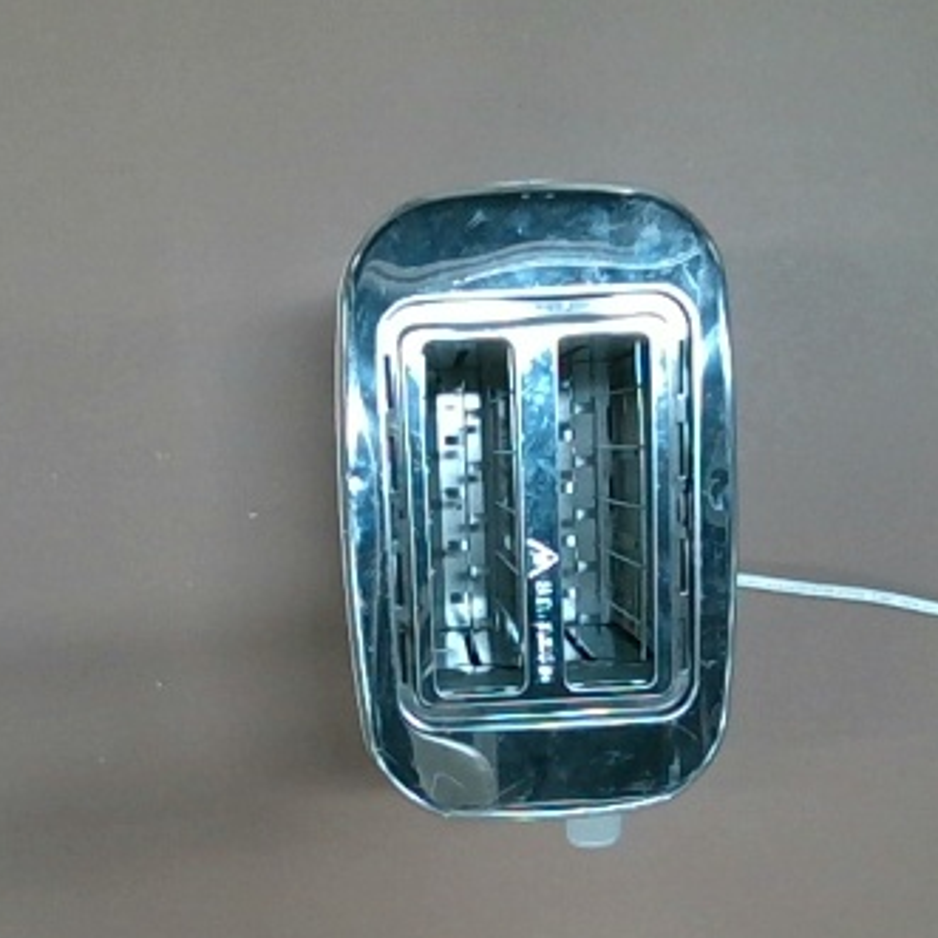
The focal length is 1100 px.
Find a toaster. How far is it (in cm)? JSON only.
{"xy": [539, 505], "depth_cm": 43.0}
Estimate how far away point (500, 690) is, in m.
0.448
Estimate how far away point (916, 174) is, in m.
0.579
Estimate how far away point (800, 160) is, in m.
0.578
